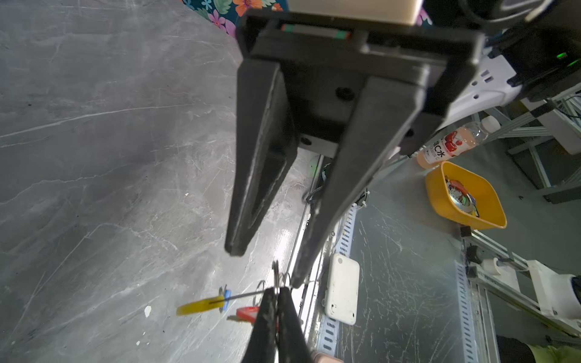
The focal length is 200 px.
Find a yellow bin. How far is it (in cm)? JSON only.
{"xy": [493, 218], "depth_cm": 63.0}
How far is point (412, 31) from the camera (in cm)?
7.9
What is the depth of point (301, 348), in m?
0.062
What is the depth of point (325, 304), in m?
0.369
